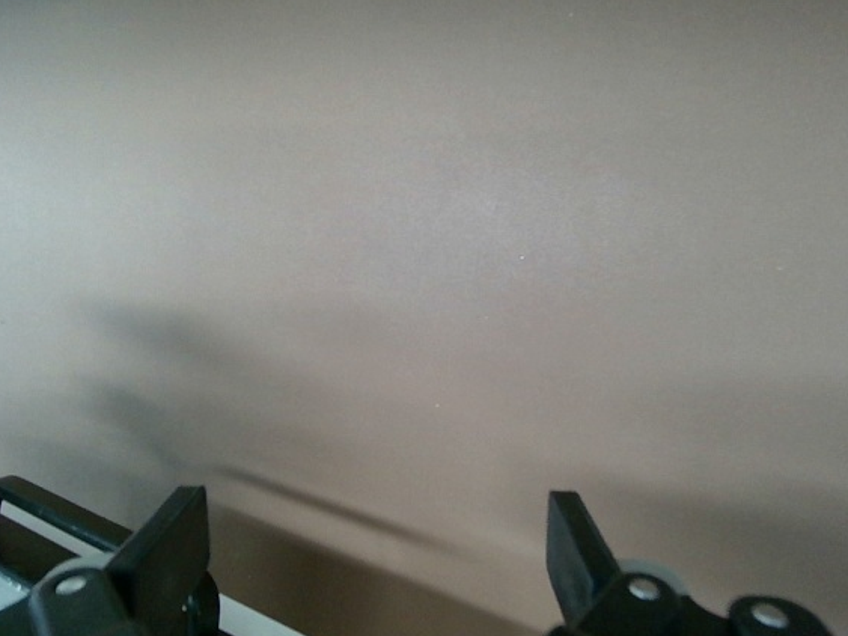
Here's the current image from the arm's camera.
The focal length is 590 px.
Would the gripper have to move left or right to meet the handle at x=23, y=502? Return JSON.
Answer:
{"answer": "left"}
How far to go forward till I'm level with the handle at x=23, y=502? I need it in cm. Return JSON.
Answer:
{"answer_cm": 12.0}
Compute the up-down displacement of the handle at x=23, y=502 from the gripper's pointing axis in the tool frame. I need it in cm. Return JSON. Use signs: + is down.
Answer:
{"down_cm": 6.0}
